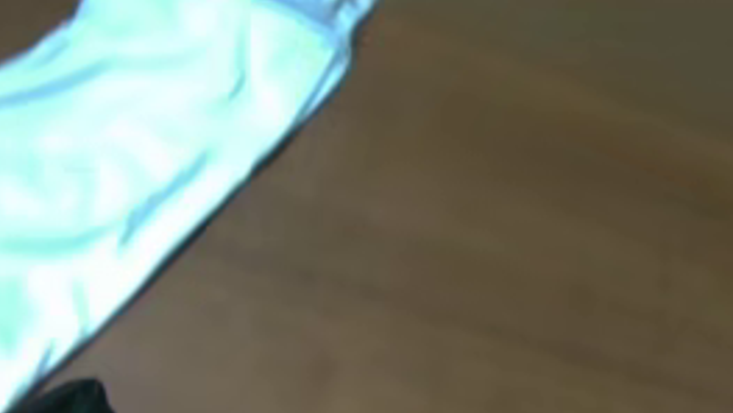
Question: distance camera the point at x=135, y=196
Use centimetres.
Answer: It's roughly 43.6 cm from the lens.

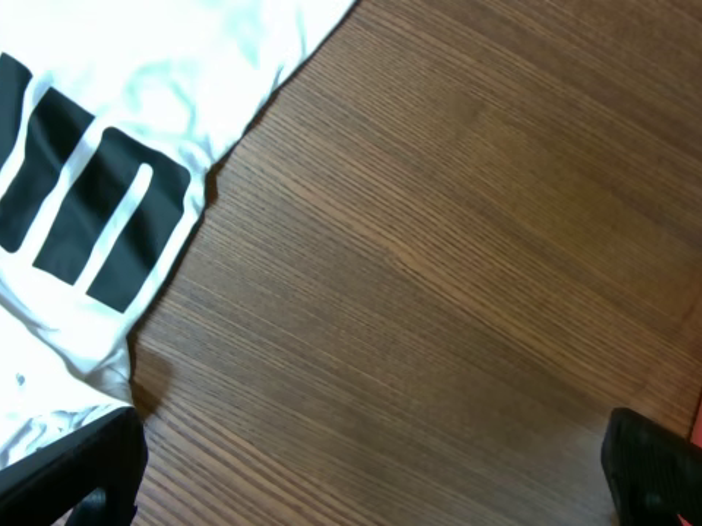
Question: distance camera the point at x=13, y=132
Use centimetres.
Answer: It's roughly 23.1 cm from the lens.

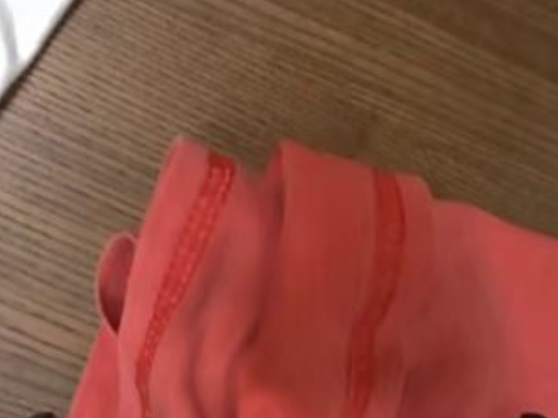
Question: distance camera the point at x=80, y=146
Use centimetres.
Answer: It's roughly 15.9 cm from the lens.

